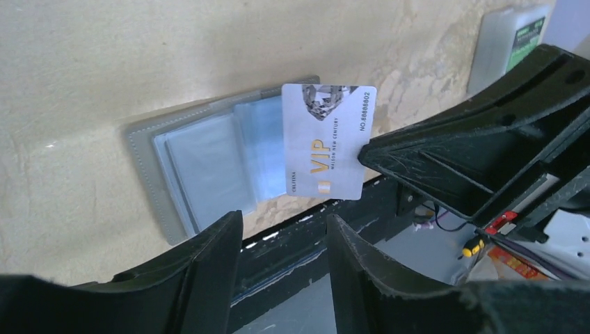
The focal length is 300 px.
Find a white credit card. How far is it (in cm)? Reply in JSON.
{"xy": [328, 111], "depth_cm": 17.9}
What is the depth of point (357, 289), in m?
0.076
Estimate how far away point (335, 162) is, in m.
0.196
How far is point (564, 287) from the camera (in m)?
0.034
